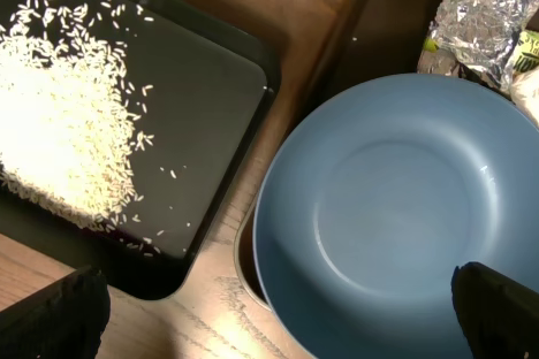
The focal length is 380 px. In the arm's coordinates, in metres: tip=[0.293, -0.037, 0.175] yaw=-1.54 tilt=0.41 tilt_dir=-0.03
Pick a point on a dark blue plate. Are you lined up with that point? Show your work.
Dark blue plate: pixel (417, 185)
Where the gripper would land: (271, 195)
Error right in the picture ~ 0.108 m
Error up in the picture ~ 0.002 m
Picture right, in the arm's axes = (cos(yaw), sin(yaw)) = (cos(-1.54), sin(-1.54)) = (0.031, -1.000)
Picture up, in the arm's axes = (-sin(yaw), cos(yaw)) = (1.000, 0.031)
Move = error right * picture right + error up * picture up = 0.108 * (0.031, -1.000) + 0.002 * (1.000, 0.031) = (0.005, -0.108) m
Goal = tip + move = (0.293, -0.037) + (0.005, -0.108) = (0.298, -0.145) m
Distance to move = sqrt(0.005**2 + (-0.108)**2) = 0.108 m
Lined up (within 0.02 m)? 0.108 >= 0.02, so no
